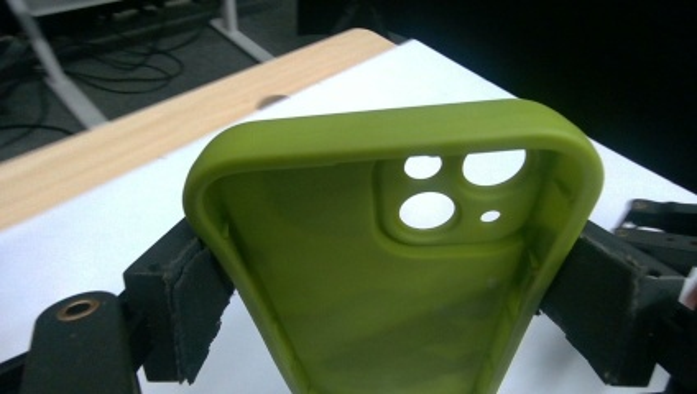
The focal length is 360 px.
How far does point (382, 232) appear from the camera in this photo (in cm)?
8.0

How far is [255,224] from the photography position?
0.250 ft

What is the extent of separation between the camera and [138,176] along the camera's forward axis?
307mm

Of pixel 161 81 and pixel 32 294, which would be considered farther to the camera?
pixel 161 81

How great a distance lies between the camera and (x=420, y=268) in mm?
86

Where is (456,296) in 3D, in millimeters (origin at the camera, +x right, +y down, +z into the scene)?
(28, 25, 92)

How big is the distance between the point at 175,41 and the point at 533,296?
193.8cm

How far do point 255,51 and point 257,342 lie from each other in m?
1.666

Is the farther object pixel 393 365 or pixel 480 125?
pixel 393 365

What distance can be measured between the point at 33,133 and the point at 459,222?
1.591 metres

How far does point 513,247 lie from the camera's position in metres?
0.082

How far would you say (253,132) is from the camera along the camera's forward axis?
6.5 centimetres

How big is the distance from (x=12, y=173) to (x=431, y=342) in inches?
15.52

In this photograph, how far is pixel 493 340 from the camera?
0.102 metres

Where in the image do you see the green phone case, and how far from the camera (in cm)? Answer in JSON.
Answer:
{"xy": [387, 271], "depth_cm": 8.6}

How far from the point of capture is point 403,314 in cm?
9.6

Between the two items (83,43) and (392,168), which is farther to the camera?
(83,43)

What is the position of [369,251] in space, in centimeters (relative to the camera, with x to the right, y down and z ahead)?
(0.5, 1.3, 8.2)
